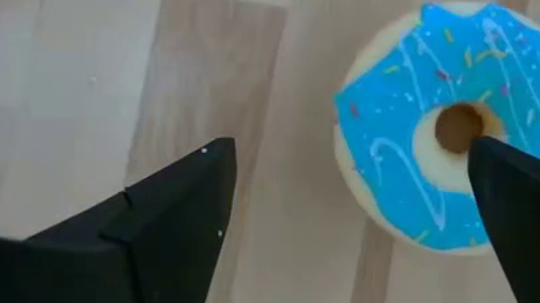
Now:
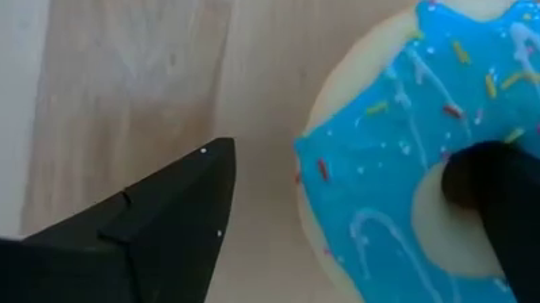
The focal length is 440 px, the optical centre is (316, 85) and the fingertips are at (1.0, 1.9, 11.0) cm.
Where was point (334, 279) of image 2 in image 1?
[355, 188]
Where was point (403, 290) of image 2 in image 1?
[405, 195]
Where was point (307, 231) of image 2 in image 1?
[339, 157]
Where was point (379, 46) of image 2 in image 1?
[394, 31]
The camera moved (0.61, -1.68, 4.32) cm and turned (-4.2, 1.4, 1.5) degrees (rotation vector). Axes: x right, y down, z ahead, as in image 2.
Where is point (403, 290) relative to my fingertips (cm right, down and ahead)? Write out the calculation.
Match in image 1: (405, 195)
Lens distortion: small
Corrected for the turn = (405, 195) rotated by (4.2, -1.4, -1.5) degrees = (395, 159)
Shift in y = 159 - 290 = -131 px
Pixels from centre = 159 - 85 = 74 px
Depth = (focal length * move down - pixels from centre * move ahead) / shift = (440 * (-1.68) - 74 * 4.32) / (-131) = (-739.2 - 319.68) / (-131) = -1058.88 / (-131) = 8.1 cm
Right of the camera = (x - centre x) * depth / focal length = (403 - 316) * 8.1 / 440 = 1.6 cm
Down from the camera = (y - centre y) * depth / focal length = (290 - 85) * 8.1 / 440 = 3.8 cm
From the fingertips = (right, down, depth) - fingertips = (1.6, 3.8, 8.1) - (1.0, 1.9, 11.0) = (0.6, 1.9, -2.9) cm
Between the fingers? maybe
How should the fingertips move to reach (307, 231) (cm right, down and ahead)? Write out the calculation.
Match in image 1: (339, 157)
Lens distortion: small
Corrected for the turn = (339, 157) rotated by (4.2, -1.4, -1.5) degrees = (330, 124)
Shift in y = 124 - 231 = -107 px
Pixels from centre = 124 - 85 = 39 px
Depth = (focal length * move down - pixels from centre * move ahead) / shift = (440 * (-1.68) - 39 * 4.32) / (-107) = (-739.2 - 168.48) / (-107) = -907.68 / (-107) = 8.5 cm
Right of the camera = (x - centre x) * depth / focal length = (307 - 316) * 8.5 / 440 = -0.2 cm
Down from the camera = (y - centre y) * depth / focal length = (231 - 85) * 8.5 / 440 = 2.8 cm
From the fingertips = (right, down, depth) - fingertips = (-0.2, 2.8, 8.5) - (1.0, 1.9, 11.0) = (-1.2, 0.9, -2.5) cm
Between the fingers? maybe
